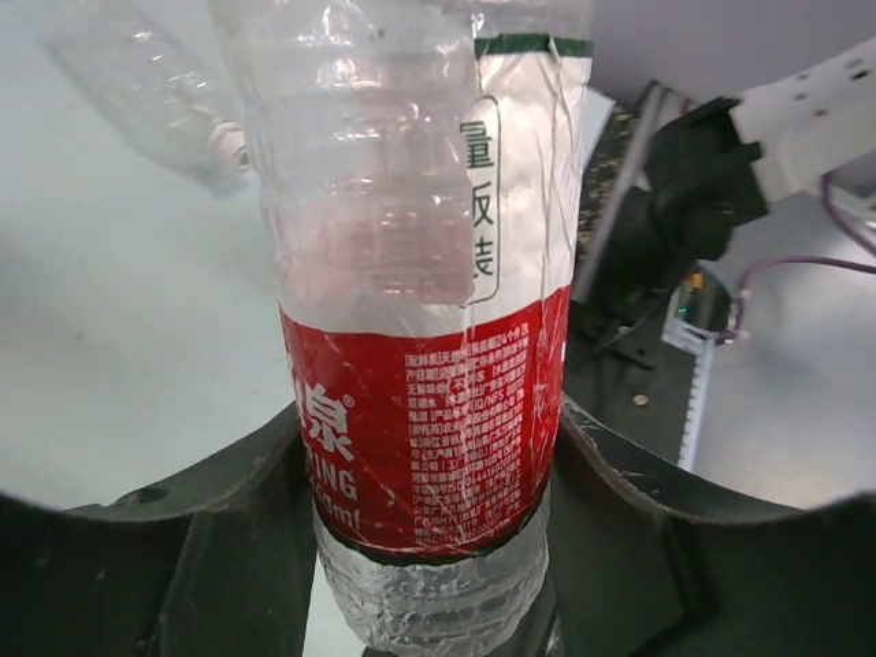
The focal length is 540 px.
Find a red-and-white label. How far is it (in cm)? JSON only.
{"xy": [430, 431], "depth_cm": 8.5}
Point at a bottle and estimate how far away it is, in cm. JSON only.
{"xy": [141, 78], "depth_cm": 45.4}
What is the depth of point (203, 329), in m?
0.358
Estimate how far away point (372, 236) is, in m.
0.073
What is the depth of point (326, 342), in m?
0.080
